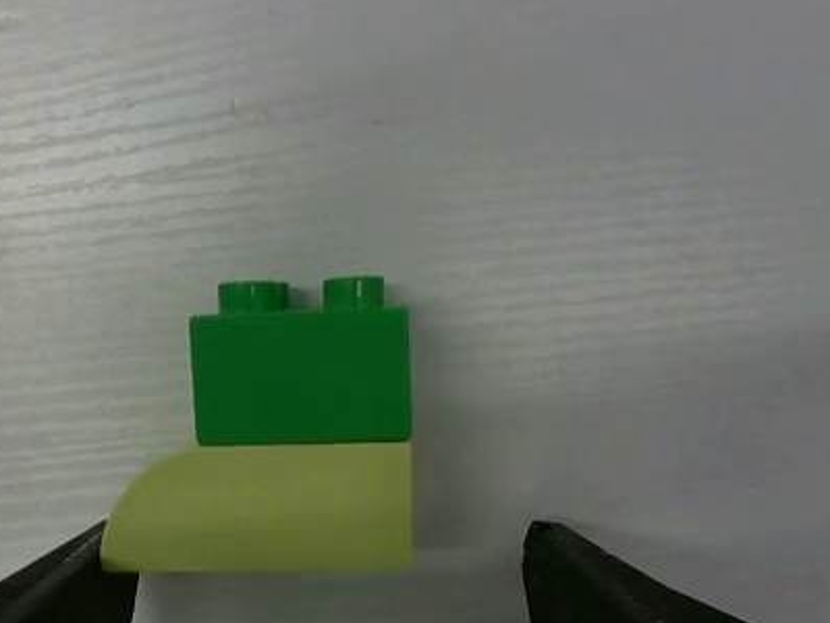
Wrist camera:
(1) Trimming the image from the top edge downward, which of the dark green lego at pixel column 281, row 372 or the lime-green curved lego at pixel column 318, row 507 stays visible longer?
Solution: the lime-green curved lego
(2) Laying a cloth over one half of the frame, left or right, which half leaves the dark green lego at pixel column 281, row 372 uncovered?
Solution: right
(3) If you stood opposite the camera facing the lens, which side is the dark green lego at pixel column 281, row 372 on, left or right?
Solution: right
